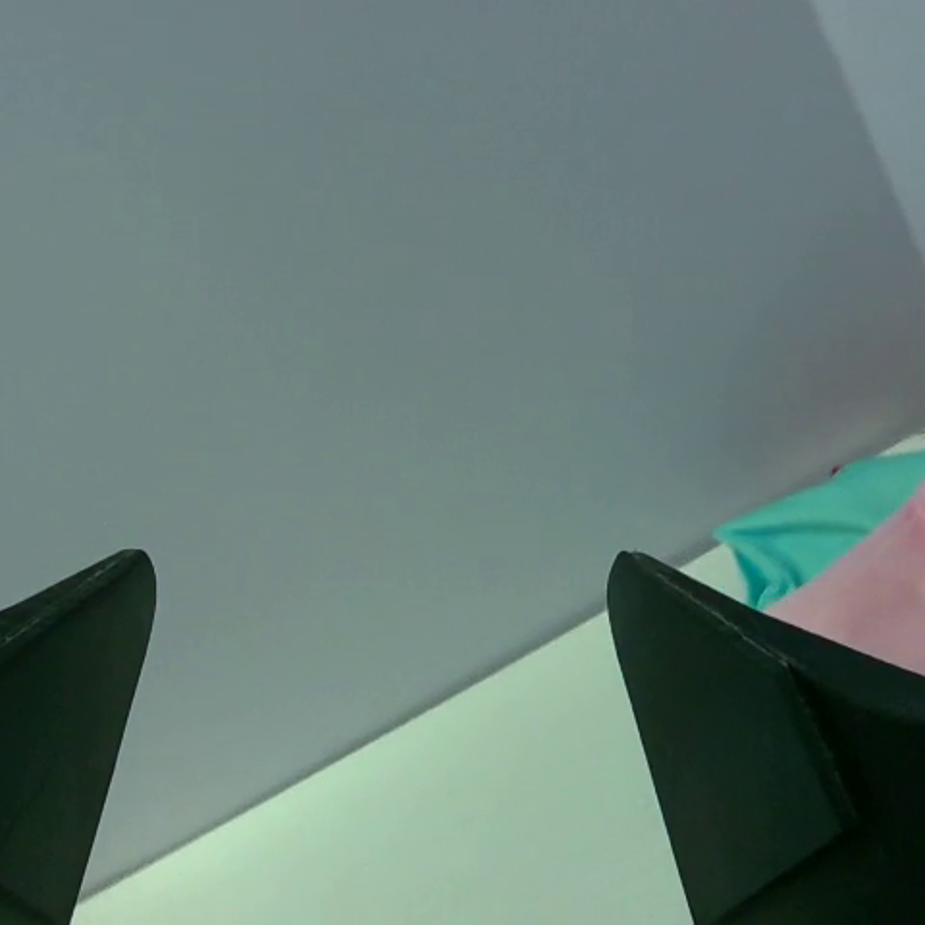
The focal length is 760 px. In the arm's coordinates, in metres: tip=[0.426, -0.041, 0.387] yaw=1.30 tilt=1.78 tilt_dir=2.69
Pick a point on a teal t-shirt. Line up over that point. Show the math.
Teal t-shirt: at (781, 544)
Where the gripper would land: below the picture
Gap right in the picture ~ 0.060 m
Gap up in the picture ~ 0.263 m
Picture right, in the arm's axes = (cos(yaw), sin(yaw)) = (cos(1.30), sin(1.30)) = (0.267, 0.964)
Picture up, in the arm's axes = (-sin(yaw), cos(yaw)) = (-0.964, 0.267)
Move = gap right * picture right + gap up * picture up = 0.060 * (0.267, 0.964) + 0.263 * (-0.964, 0.267) = (-0.238, 0.128) m
Goal = tip + move = (0.426, -0.041) + (-0.238, 0.128) = (0.188, 0.087) m
Distance to move = sqrt((-0.238)**2 + 0.128**2) = 0.270 m
Already lined up (within 0.02 m)? 0.270 >= 0.02, so no
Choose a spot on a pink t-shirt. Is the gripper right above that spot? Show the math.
Pink t-shirt: at (910, 598)
Where the gripper would land: below the picture
Gap right in the picture ~ 0.099 m
Gap up in the picture ~ 0.177 m
Picture right, in the arm's axes = (cos(yaw), sin(yaw)) = (cos(1.30), sin(1.30)) = (0.267, 0.964)
Picture up, in the arm's axes = (-sin(yaw), cos(yaw)) = (-0.964, 0.267)
Move = gap right * picture right + gap up * picture up = 0.099 * (0.267, 0.964) + 0.177 * (-0.964, 0.267) = (-0.144, 0.143) m
Goal = tip + move = (0.426, -0.041) + (-0.144, 0.143) = (0.282, 0.102) m
Distance to move = sqrt((-0.144)**2 + 0.143**2) = 0.203 m
Lined up (within 0.02 m)? 0.203 >= 0.02, so no
